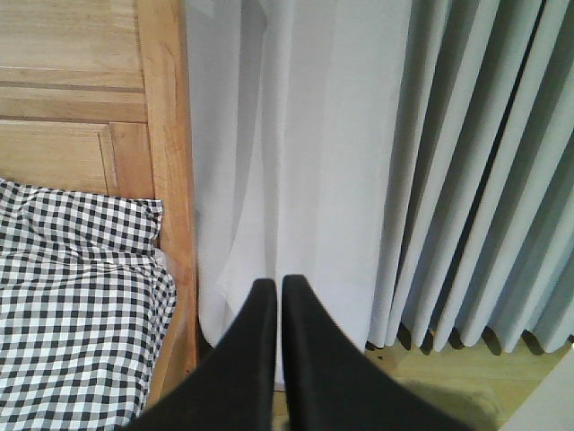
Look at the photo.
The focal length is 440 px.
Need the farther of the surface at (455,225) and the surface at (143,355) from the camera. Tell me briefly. That's the surface at (455,225).
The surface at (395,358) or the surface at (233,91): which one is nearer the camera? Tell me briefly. Should be the surface at (233,91).
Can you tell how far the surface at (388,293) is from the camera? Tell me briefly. Close to 118.0 cm.
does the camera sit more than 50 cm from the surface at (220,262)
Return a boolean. true
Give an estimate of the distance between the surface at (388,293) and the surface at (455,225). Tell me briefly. It's about 24.8 cm.
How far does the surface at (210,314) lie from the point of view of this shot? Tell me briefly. 99.7 cm from the camera.
